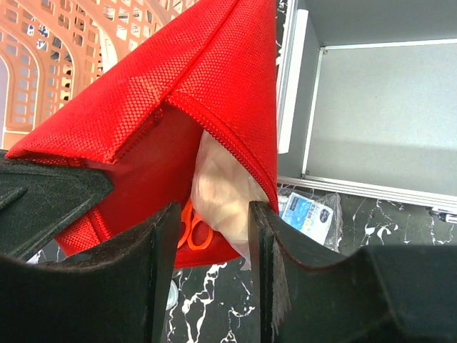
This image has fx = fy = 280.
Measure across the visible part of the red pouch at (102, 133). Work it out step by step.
Actual size ≈ 12.0 cm
Edge pixels: (7, 154), (275, 97)
Size in the image = sqrt((275 - 7)^2 + (154 - 97)^2) = 274 px
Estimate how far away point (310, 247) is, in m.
0.082
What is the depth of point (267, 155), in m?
0.127
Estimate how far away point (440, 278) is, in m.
0.032
